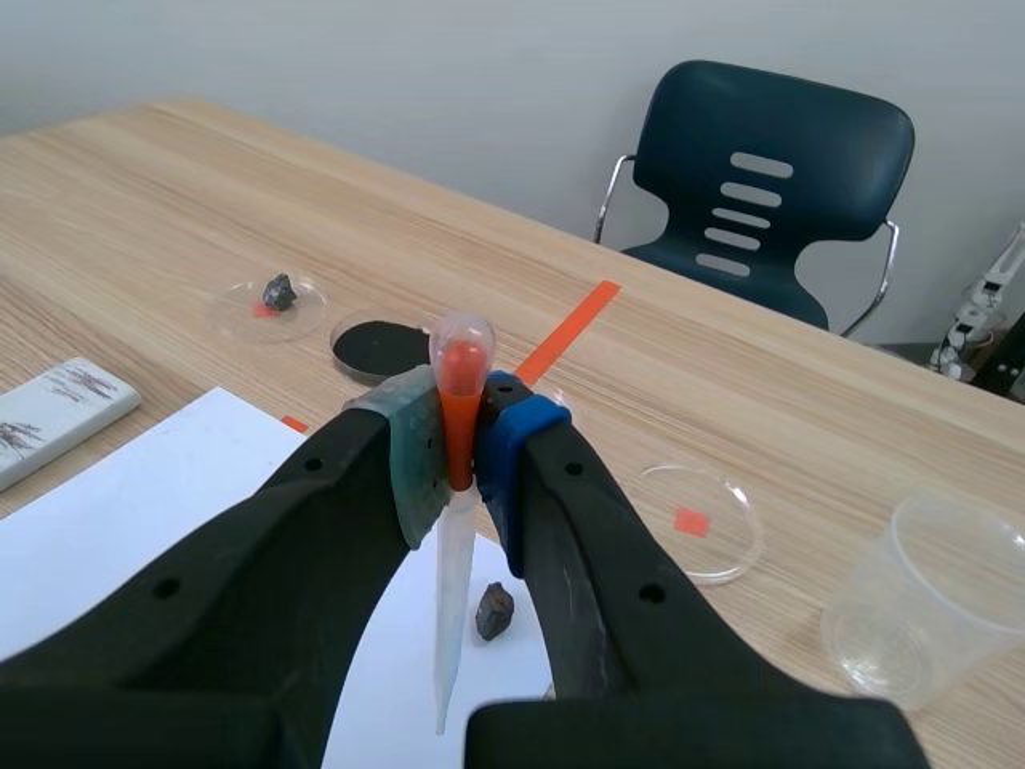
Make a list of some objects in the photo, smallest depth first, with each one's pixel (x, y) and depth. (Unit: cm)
clear plastic cup: [934, 599]; 27.8 cm
dark rock: [495, 611]; 32.9 cm
white paper sheet: [69, 548]; 34.1 cm
clear petri dish: [715, 531]; 40.5 cm
orange tape strip: [687, 521]; 40.9 cm
black round disc: [372, 351]; 49.4 cm
clear petri dish: [239, 313]; 51.5 cm
dark rock: [279, 293]; 51.7 cm
orange tape strip: [546, 353]; 52.4 cm
dark green chair: [751, 170]; 111.8 cm

